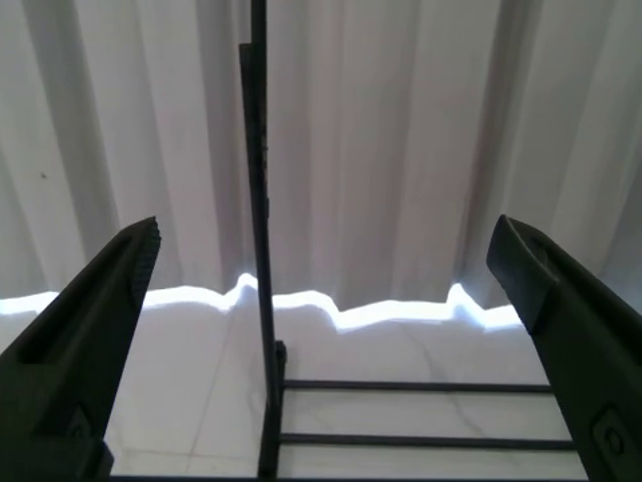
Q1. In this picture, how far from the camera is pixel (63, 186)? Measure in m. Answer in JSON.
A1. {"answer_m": 1.066}

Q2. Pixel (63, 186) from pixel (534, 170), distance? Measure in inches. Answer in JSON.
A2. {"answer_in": 45.1}

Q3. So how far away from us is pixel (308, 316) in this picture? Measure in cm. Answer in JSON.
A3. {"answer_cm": 121.9}

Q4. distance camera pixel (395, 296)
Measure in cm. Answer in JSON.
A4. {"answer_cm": 121.5}

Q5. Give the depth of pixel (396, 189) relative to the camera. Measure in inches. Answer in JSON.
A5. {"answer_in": 42.3}

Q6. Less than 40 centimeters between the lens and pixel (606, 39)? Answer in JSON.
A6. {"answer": false}

